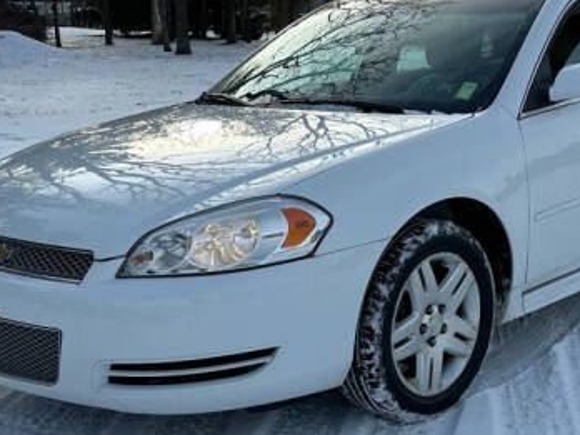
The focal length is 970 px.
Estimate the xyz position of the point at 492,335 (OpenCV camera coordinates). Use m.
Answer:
(0.85, 0.49, 3.96)

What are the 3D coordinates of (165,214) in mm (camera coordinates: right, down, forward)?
(-387, -8, 3077)

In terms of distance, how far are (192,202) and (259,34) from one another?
46.0m

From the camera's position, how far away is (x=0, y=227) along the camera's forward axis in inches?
131

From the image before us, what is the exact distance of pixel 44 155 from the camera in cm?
397

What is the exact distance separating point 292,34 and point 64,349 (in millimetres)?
2582

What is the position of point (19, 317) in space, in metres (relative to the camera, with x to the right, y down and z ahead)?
(-0.86, 0.32, 3.12)

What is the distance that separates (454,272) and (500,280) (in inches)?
15.3

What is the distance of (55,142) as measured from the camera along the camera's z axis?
167 inches

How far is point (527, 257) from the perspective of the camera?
375 centimetres

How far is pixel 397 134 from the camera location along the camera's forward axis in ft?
11.5

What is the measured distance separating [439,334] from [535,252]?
0.62 meters

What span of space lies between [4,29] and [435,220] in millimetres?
33800

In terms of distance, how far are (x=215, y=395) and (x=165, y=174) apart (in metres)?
0.82

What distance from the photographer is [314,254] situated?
9.94ft

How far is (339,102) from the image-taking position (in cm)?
411

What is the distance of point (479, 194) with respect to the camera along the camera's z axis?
350cm

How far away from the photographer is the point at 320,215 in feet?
10.1
